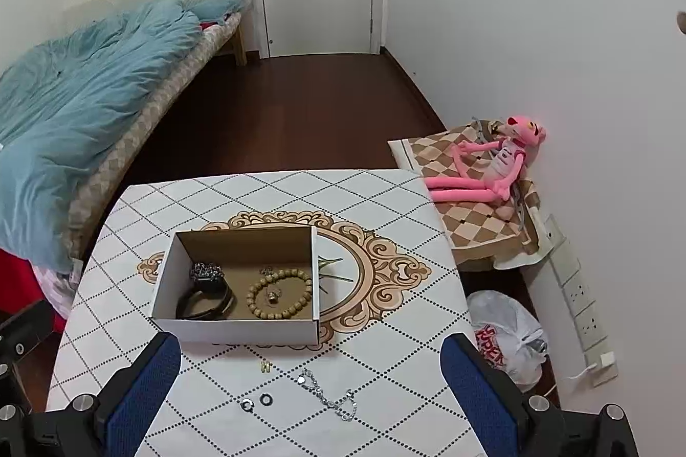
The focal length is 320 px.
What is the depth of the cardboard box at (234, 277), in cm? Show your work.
Physical span ~ 13.4 cm
Opposite edges: (234, 229), (234, 344)
Span in the image = 344 - 229 = 115 px
Distance = focal length * physical span / span in the image = 320 * 13.4 / 115 = 37.3 cm
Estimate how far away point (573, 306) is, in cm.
54.2
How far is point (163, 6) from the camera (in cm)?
116.4
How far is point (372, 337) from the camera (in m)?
0.35
